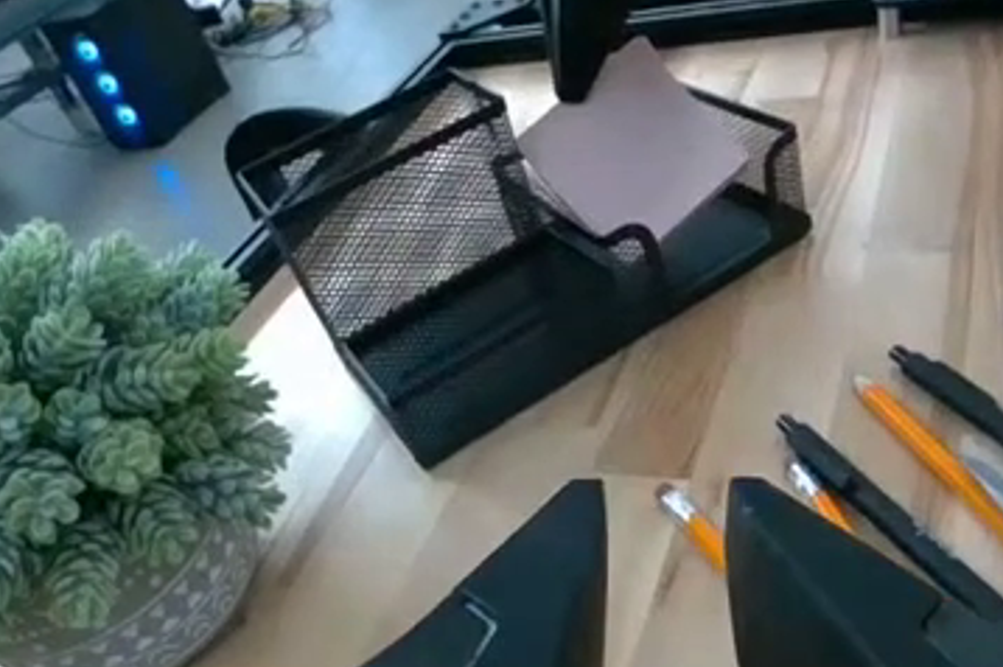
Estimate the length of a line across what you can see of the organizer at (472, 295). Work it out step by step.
Actual size ≈ 13.0 cm
Opposite edges: (467, 80), (629, 342)
Size in the image = √((629 - 467)² + (342 - 80)²) = 308 px
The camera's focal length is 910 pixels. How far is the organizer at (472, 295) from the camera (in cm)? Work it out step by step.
Distance from the camera = focal length · actual size / size in the image = 910 · 13.0 / 308 = 38.4 cm
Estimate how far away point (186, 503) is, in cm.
27.3
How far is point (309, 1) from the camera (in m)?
4.056
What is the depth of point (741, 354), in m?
0.367
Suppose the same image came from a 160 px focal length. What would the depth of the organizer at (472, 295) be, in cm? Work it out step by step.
Distance from the camera = focal length · actual size / size in the image = 160 · 13.0 / 308 = 6.8 cm
